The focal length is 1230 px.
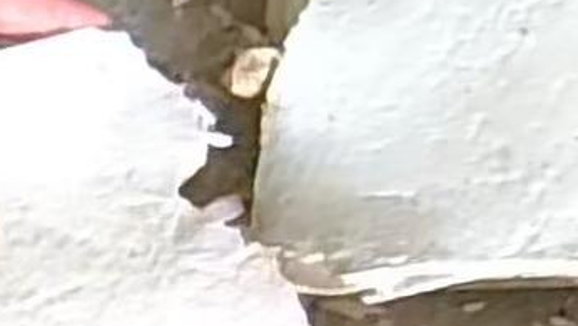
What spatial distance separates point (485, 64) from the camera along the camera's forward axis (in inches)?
14.87

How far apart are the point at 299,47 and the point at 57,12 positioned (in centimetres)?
7.8

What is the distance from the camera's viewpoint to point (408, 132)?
0.370 m

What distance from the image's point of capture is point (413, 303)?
0.393 m

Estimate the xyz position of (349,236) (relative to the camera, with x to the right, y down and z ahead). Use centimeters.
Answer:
(1.8, 2.2, 35.9)

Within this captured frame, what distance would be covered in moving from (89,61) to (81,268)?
0.063 metres

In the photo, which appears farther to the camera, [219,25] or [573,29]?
[219,25]

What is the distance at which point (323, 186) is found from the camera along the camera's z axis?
14.52 inches

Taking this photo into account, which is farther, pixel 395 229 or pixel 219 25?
pixel 219 25

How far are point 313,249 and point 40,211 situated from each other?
3.31 inches

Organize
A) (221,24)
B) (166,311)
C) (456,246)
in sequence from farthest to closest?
(221,24) > (456,246) > (166,311)

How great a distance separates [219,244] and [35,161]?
5.2cm

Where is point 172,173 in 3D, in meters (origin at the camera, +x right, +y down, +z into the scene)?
(-0.031, 0.003, 0.335)

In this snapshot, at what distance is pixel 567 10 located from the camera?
0.384 metres

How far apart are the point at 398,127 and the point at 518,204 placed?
0.044 m

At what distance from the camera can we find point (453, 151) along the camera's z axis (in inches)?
14.41

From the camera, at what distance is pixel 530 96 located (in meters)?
0.372

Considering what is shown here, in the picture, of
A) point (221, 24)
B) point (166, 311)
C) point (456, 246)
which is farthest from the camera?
point (221, 24)

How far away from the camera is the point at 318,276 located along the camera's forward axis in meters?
0.359

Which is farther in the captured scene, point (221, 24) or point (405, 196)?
point (221, 24)

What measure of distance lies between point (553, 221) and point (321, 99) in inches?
3.16

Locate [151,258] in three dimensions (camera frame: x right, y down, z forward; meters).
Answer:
(-0.035, 0.024, 0.319)

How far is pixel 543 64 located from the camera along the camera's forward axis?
0.377 m
